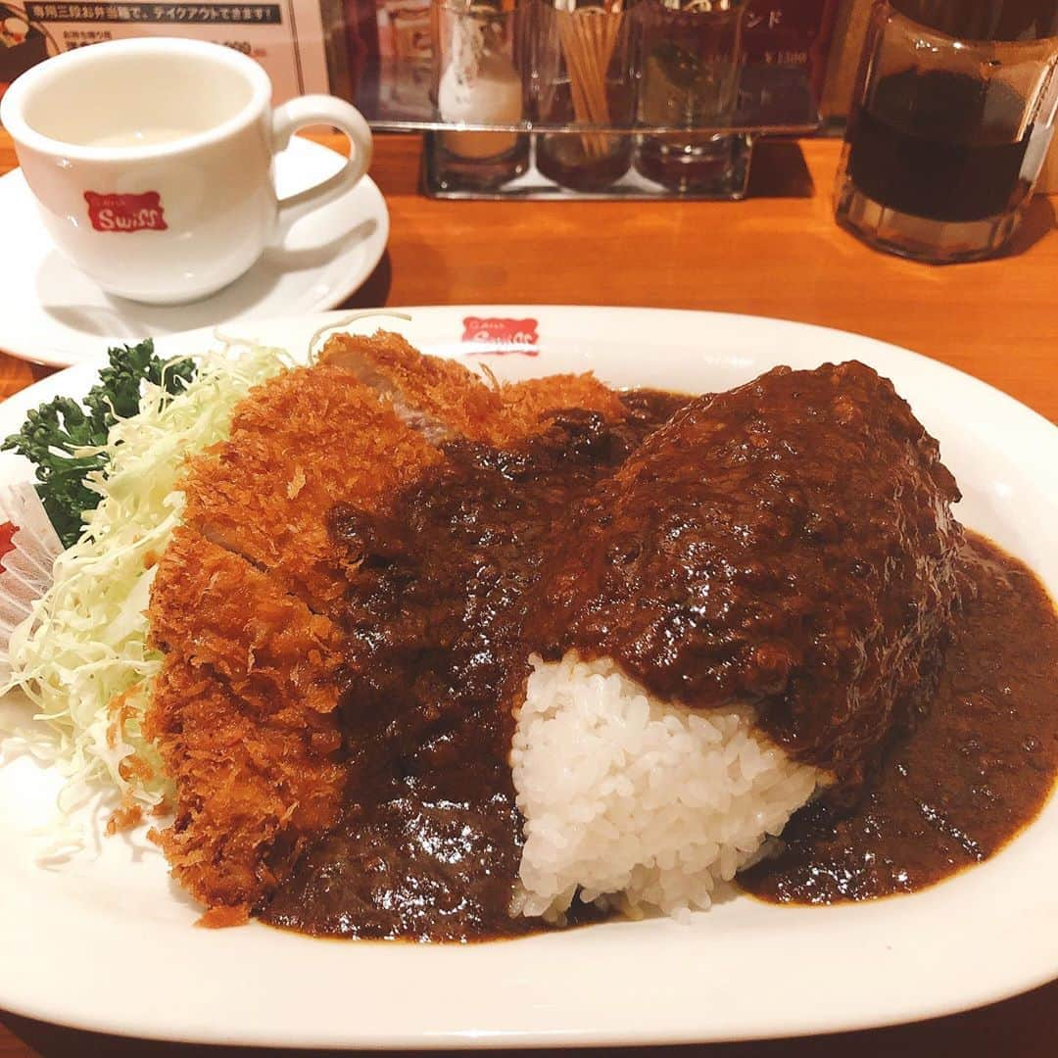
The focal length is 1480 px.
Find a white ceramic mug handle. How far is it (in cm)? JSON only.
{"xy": [320, 117], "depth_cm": 48.0}
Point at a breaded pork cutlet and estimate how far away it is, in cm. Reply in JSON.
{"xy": [291, 592], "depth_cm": 36.7}
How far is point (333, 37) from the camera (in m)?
0.55
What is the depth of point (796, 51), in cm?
55.0
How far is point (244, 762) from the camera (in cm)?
35.2
